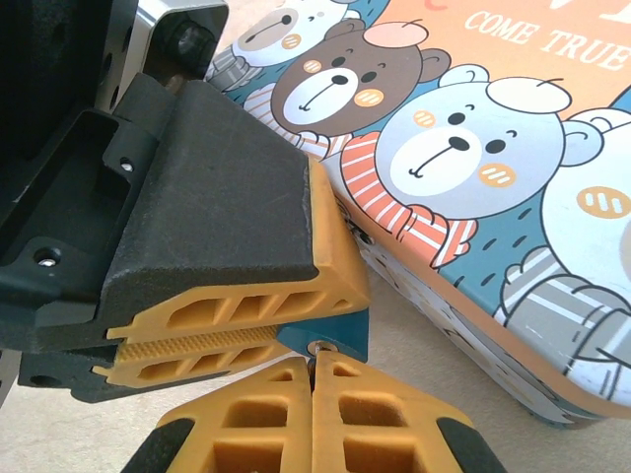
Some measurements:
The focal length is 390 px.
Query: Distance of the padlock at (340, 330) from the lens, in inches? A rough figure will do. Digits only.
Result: 4
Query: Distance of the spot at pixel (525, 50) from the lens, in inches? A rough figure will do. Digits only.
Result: 4
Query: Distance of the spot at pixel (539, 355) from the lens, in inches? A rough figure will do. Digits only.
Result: 3
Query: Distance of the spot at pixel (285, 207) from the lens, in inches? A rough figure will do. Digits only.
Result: 3
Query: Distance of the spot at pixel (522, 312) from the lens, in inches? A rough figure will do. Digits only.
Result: 3
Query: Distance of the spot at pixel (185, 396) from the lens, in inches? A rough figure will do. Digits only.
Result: 7
